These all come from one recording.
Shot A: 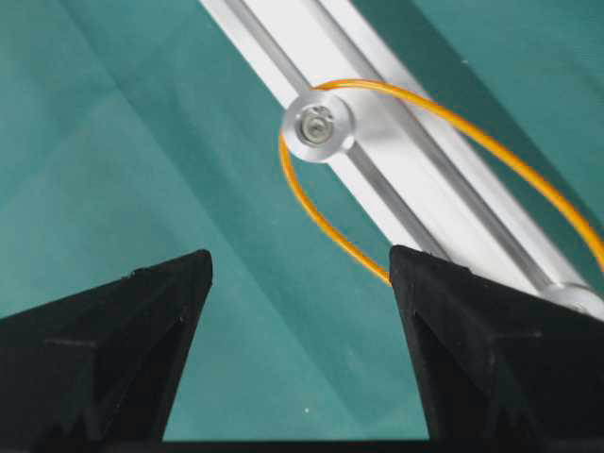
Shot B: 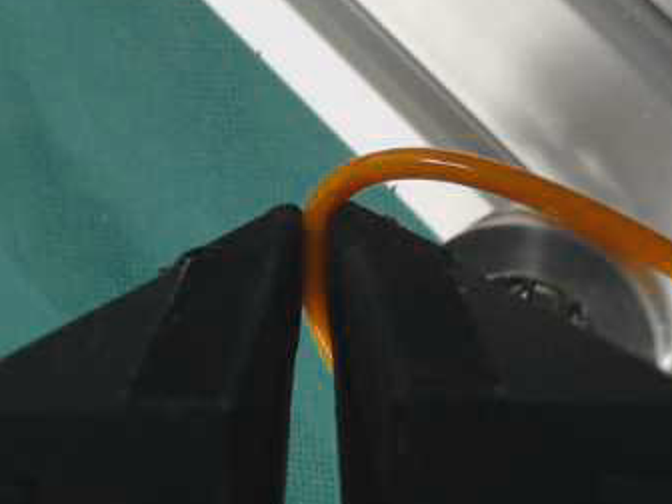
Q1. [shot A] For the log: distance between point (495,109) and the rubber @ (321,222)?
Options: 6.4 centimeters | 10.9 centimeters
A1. 10.9 centimeters

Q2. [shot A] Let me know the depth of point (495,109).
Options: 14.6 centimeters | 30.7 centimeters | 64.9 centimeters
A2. 30.7 centimeters

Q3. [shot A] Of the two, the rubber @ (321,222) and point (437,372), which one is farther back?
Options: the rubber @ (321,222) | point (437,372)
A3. the rubber @ (321,222)

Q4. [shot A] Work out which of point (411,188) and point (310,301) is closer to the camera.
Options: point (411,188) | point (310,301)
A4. point (411,188)

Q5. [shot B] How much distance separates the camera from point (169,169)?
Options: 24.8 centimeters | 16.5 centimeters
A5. 24.8 centimeters

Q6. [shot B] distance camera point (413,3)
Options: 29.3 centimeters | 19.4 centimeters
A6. 19.4 centimeters

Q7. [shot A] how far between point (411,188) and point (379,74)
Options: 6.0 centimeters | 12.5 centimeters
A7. 6.0 centimeters

